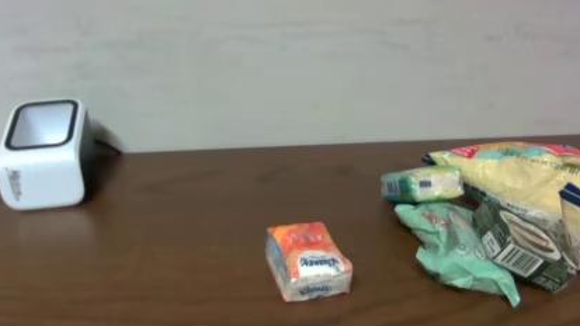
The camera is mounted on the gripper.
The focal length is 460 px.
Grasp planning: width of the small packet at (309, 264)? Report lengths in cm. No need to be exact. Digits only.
6
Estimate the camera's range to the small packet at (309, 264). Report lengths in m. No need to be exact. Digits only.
0.35
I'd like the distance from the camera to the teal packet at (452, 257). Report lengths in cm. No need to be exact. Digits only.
36
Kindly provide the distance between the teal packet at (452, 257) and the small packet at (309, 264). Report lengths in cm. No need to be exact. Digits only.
12
